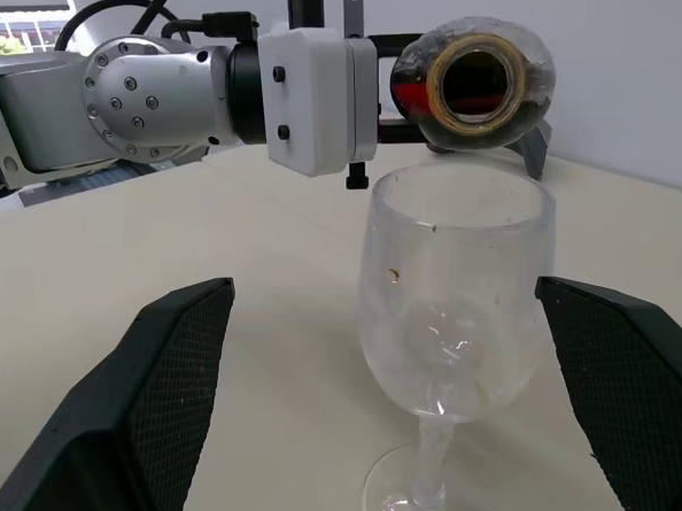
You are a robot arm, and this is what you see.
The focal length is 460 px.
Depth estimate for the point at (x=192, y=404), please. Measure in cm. 7.7 centimetres
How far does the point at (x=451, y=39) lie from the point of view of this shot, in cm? 15.2 centimetres
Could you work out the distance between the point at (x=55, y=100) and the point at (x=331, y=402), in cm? 22.7 centimetres
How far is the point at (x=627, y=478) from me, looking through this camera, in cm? 7.3 centimetres
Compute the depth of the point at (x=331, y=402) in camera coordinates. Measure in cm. 29.6 centimetres
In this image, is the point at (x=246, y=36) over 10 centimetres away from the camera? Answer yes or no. Yes
